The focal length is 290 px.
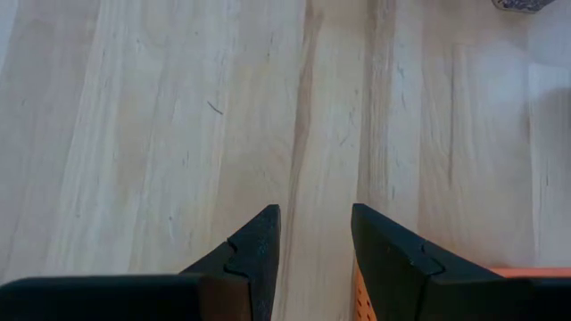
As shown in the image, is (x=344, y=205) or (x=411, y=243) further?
(x=344, y=205)

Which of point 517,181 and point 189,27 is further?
point 517,181

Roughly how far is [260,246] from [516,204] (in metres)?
0.231

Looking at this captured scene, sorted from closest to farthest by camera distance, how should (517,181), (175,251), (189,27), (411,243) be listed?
1. (411,243)
2. (175,251)
3. (189,27)
4. (517,181)

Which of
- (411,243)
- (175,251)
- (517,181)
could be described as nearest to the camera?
(411,243)

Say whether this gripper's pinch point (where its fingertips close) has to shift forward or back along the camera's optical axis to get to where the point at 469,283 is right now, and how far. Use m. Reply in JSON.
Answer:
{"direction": "back", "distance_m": 0.063}

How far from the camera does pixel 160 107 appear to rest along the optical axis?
18.9 cm

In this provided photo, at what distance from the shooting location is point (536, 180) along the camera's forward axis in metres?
0.222

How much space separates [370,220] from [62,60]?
213mm

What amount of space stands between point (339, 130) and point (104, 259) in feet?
0.559

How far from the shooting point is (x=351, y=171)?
202mm

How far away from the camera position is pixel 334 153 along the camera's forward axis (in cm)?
20.2

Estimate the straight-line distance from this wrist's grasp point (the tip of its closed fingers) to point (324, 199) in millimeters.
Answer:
88

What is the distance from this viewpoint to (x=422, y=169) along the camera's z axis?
0.687ft

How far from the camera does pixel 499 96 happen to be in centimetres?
22.7

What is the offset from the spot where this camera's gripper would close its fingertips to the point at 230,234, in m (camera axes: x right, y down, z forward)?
(-0.047, 0.026, 0.075)

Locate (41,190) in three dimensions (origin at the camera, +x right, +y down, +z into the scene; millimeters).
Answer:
(-149, 16, 172)

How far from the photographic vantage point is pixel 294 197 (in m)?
0.194

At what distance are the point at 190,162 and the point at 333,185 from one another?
9.6 cm

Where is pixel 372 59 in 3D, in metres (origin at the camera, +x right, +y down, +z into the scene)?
(0.063, -0.078, 0.216)

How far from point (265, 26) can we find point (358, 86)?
0.080 m

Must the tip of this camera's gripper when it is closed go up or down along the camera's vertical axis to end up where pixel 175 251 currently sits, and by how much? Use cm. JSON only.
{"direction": "down", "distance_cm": 3.5}

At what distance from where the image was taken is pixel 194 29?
0.654 feet

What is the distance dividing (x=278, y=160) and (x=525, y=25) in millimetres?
240

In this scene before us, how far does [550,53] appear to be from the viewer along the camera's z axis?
9.45 inches

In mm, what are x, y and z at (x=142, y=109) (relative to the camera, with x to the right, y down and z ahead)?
(-95, -35, 187)

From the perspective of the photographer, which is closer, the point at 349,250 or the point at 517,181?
the point at 349,250
